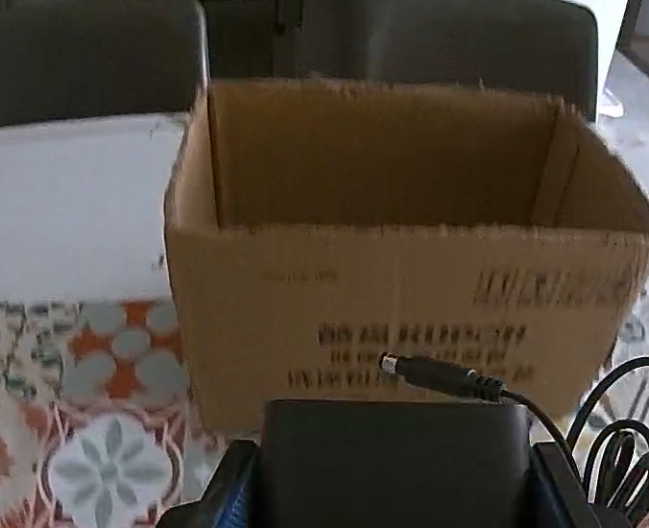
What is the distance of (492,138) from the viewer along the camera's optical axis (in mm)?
368

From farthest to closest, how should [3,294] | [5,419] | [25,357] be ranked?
1. [3,294]
2. [25,357]
3. [5,419]

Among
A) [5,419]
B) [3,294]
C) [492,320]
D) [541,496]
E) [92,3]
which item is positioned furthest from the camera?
[92,3]

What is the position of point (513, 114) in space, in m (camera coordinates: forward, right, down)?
(0.356, 0.119, -0.097)

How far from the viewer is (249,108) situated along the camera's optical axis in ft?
1.150

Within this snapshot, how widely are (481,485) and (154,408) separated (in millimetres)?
291

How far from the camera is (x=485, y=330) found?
27.8 centimetres

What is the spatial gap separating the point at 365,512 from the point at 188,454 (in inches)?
10.07

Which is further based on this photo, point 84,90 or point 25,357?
point 84,90

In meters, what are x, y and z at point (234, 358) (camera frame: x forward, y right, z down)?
(0.284, -0.044, 0.046)

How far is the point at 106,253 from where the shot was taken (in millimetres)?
459

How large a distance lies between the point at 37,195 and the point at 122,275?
166 millimetres

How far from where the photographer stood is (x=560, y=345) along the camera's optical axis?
28.9cm

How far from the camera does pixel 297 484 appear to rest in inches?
3.89

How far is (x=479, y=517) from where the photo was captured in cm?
9.3

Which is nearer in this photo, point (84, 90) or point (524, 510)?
point (524, 510)

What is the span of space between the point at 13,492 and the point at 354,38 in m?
0.698

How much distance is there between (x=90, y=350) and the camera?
1.255 ft

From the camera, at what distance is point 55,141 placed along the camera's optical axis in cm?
60.2

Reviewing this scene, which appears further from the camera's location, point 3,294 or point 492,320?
point 3,294

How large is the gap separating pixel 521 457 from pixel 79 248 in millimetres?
440

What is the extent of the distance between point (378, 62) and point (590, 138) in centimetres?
51.7

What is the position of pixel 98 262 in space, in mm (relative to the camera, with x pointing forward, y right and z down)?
(452, -183, -3)
